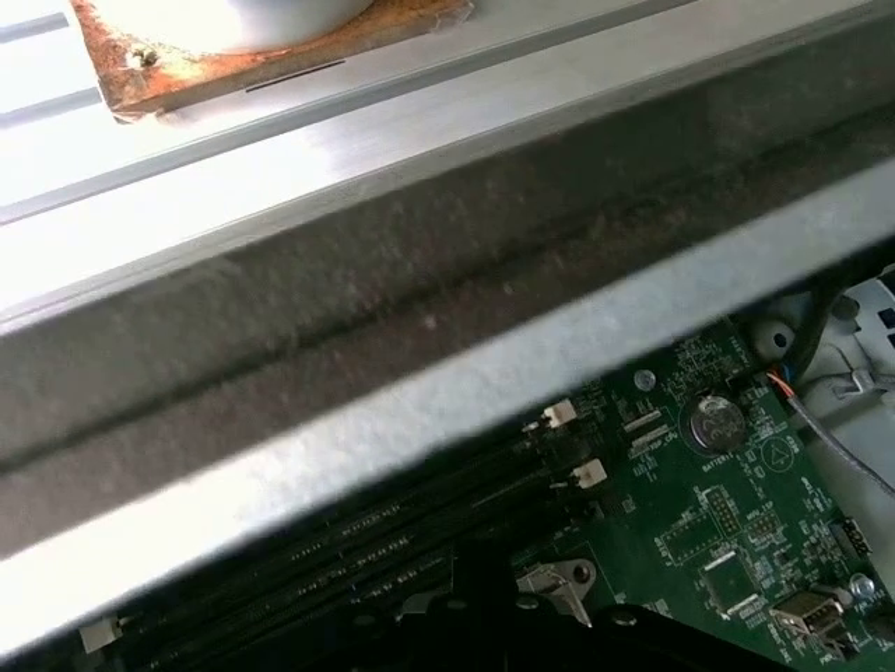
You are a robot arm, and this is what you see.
For a 1 cm opening, is the coin battery at pixel (716, 419) narrow enough? (yes/no) No
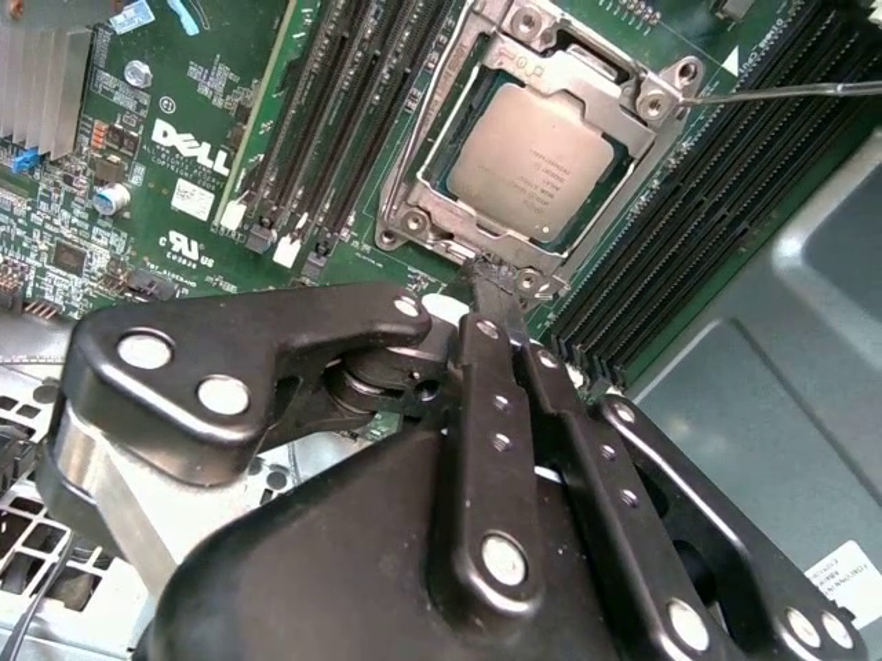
For a 7 cm opening, is the cpu at pixel (531, 172) narrow enough? (yes/no) Yes
